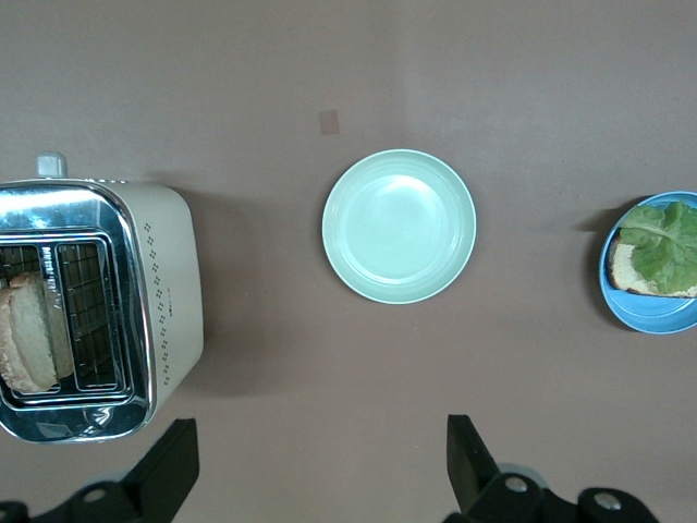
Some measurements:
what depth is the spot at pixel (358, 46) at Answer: 0.527m.
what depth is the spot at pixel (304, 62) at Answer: 0.526m.
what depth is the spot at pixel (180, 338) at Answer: 0.465m.
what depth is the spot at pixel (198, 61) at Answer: 0.519m.
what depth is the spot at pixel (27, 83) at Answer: 0.512m.
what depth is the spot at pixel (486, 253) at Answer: 0.581m.
